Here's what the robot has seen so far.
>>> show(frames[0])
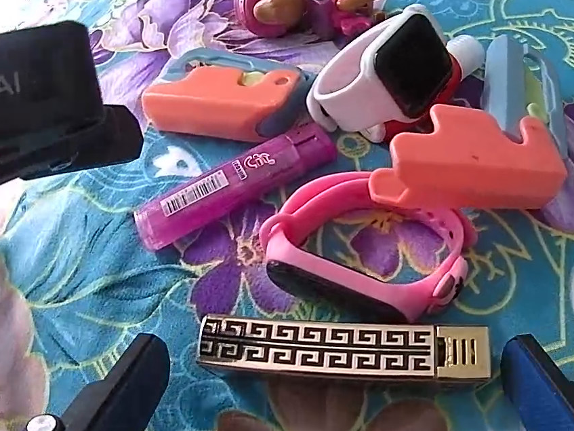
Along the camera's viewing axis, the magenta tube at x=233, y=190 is fifteen centimetres out.
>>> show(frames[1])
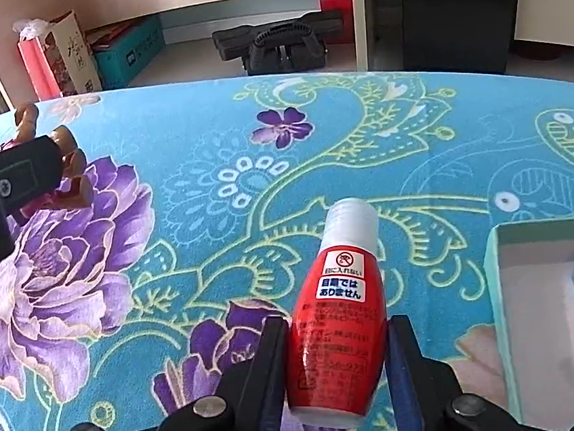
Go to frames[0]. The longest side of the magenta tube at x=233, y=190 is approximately eight centimetres.
